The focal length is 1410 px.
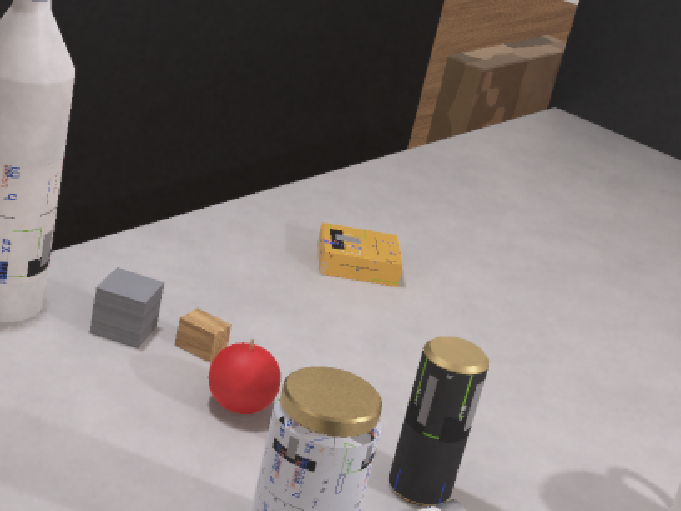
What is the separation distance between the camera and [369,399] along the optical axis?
100.8cm

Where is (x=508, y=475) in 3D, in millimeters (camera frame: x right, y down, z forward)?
(144, 188, 1225)

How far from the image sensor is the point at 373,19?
2.144 metres

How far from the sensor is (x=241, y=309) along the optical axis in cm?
138.8

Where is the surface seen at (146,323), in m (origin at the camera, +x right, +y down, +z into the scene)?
(-0.177, 0.062, 1.282)

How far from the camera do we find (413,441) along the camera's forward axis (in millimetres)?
1133

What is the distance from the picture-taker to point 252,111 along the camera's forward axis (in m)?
2.005

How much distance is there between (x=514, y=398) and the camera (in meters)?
1.346

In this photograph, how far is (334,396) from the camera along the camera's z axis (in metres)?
1.002

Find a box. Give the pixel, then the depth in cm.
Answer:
[359,254], 149.2 cm

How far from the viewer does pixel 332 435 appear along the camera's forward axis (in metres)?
0.980

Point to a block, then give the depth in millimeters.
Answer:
(126, 308), 1266 millimeters

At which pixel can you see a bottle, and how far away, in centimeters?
(12,161), 119.9 centimeters
